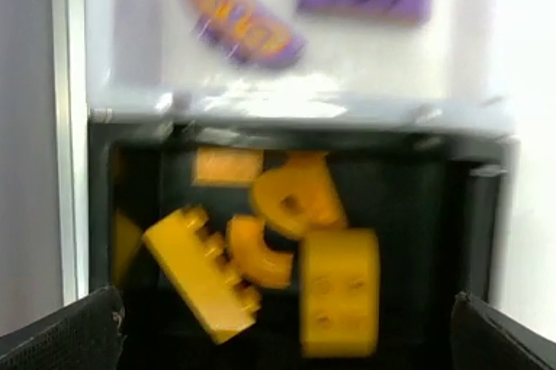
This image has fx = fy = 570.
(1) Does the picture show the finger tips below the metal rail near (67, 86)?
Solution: Yes.
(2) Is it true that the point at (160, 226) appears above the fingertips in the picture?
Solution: Yes.
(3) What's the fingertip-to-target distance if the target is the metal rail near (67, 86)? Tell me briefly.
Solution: 20.1 centimetres, roughly.
